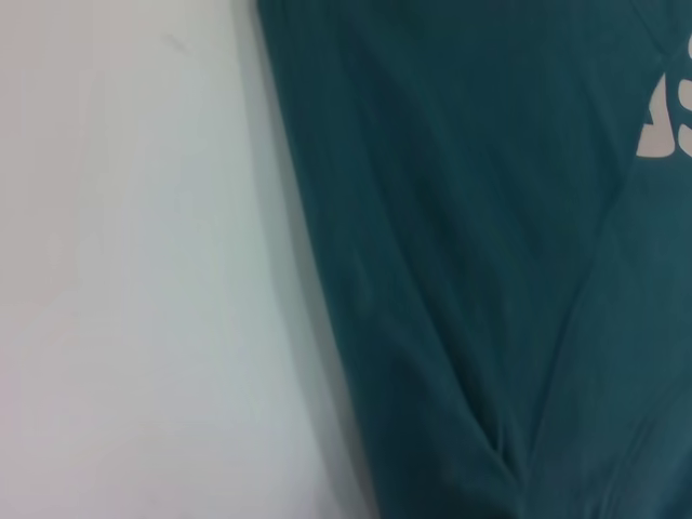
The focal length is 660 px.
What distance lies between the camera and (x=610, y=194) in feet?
0.840

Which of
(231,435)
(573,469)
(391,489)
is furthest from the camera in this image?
(573,469)

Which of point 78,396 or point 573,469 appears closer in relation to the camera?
point 78,396

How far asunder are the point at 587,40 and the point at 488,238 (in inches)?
3.93

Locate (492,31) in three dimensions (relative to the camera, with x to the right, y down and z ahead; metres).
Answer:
(0.053, -0.081, 0.231)

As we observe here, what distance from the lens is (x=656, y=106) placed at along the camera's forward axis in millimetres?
277

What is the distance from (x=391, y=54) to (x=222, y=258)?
0.086 meters

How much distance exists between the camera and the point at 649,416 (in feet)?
0.835

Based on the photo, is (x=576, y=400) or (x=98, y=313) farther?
(x=576, y=400)

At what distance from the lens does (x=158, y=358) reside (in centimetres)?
16.2

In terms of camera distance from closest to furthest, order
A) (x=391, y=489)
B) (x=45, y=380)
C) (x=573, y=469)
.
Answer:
(x=45, y=380) < (x=391, y=489) < (x=573, y=469)

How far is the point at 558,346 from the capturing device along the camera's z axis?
0.233 m

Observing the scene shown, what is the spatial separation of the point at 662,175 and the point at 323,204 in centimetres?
16.2

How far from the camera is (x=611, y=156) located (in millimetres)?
258

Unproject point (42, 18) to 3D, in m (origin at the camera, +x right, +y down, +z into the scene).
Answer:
(-0.069, -0.057, 0.156)

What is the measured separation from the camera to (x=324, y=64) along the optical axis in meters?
0.193

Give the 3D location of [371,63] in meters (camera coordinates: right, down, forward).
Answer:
(0.010, -0.061, 0.200)

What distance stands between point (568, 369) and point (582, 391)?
1.0 cm

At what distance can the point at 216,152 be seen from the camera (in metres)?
0.175

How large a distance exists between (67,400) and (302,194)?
0.081 meters

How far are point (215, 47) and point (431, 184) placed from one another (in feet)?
0.252

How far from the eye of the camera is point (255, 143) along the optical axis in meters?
0.181

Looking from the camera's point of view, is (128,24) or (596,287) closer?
(128,24)
